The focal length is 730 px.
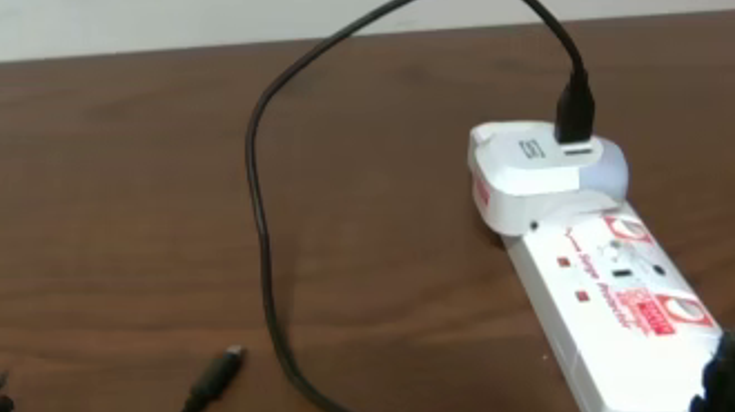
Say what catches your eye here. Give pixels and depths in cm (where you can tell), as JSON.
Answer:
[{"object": "thin black charger cable", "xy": [255, 177]}, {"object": "small plug", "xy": [212, 381], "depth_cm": 30.5}, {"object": "white adapter block", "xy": [528, 172], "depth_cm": 34.1}]

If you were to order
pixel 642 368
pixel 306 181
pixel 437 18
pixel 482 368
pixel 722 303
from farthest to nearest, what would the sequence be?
pixel 437 18 → pixel 306 181 → pixel 722 303 → pixel 482 368 → pixel 642 368

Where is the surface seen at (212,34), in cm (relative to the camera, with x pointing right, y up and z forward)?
(-12.9, 14.3, 58.9)

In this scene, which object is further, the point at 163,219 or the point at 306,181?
the point at 306,181

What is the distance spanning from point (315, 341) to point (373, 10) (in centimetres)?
34.7

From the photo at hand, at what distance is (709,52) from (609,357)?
37.2 centimetres

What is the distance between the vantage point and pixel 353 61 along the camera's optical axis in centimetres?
56.9

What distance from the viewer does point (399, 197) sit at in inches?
16.50

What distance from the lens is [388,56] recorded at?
57.6 centimetres

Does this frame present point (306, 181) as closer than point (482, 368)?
No

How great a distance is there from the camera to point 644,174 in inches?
17.06

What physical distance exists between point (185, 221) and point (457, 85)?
23.1 cm

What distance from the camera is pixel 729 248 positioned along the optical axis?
0.378m

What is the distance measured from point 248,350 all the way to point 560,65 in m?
0.346

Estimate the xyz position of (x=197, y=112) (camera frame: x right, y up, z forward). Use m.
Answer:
(-0.121, 0.067, 0.504)

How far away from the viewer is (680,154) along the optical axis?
0.450 meters

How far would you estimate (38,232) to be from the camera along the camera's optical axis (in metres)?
0.395

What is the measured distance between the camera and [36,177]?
44.1cm
